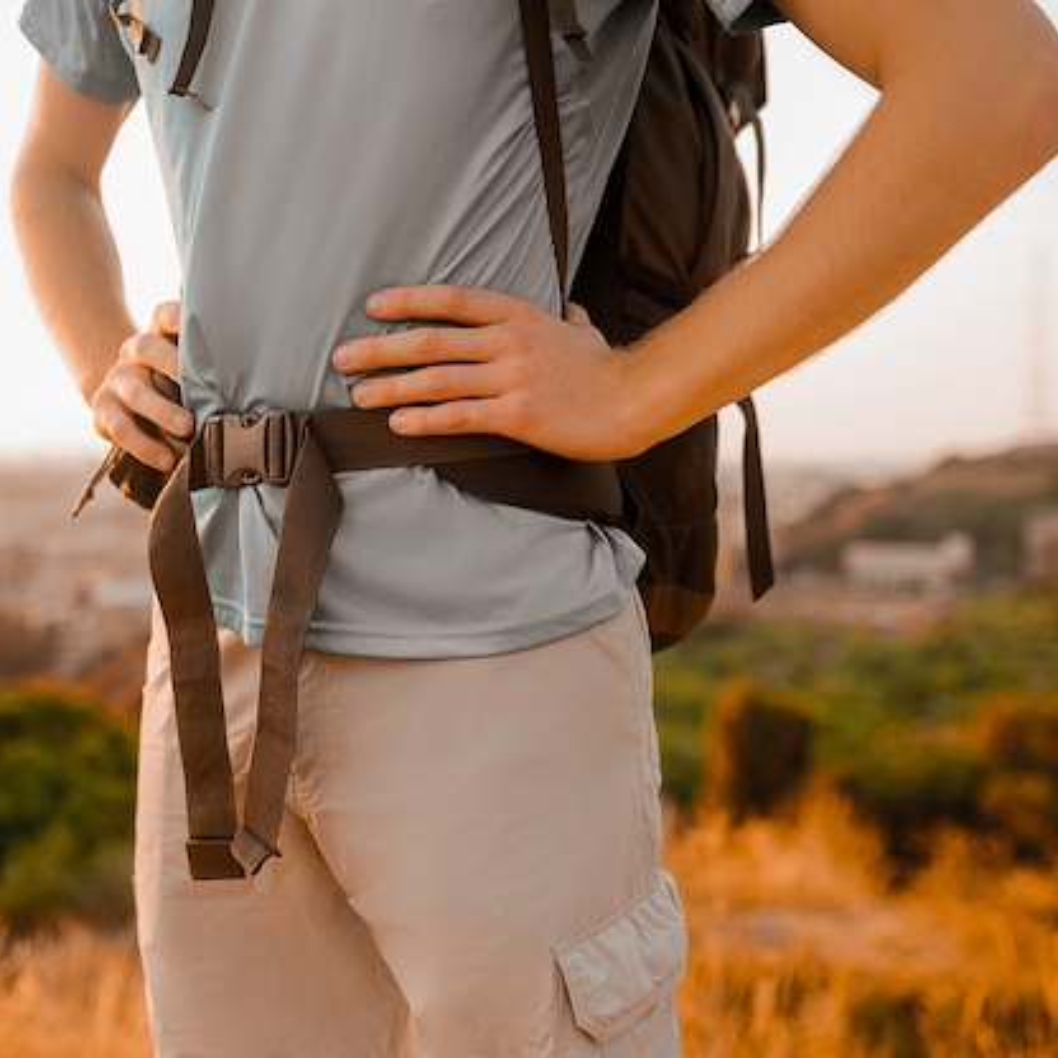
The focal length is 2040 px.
The scene depth at the hip belt strap seen at (296,586) is 110.9 centimeters.
